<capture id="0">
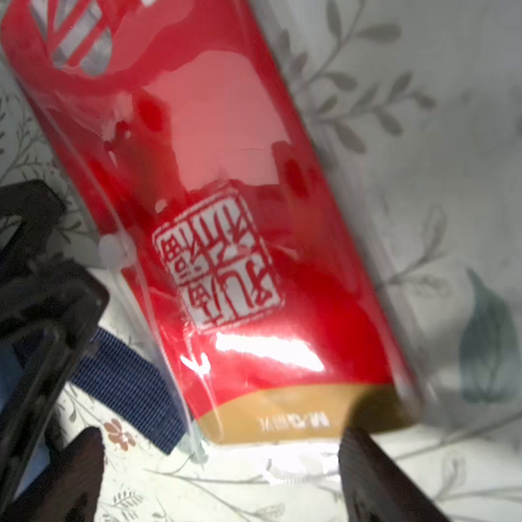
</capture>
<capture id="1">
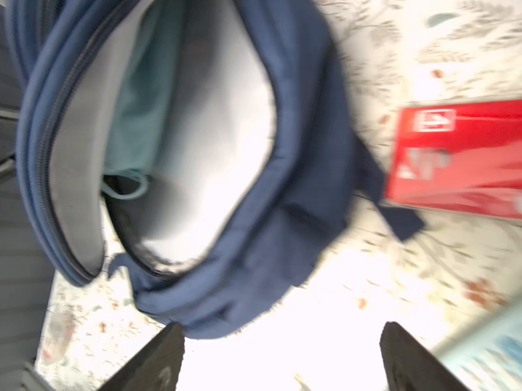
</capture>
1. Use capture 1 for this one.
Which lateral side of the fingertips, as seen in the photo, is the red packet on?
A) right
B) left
A)
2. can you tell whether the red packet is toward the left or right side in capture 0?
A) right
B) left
B)
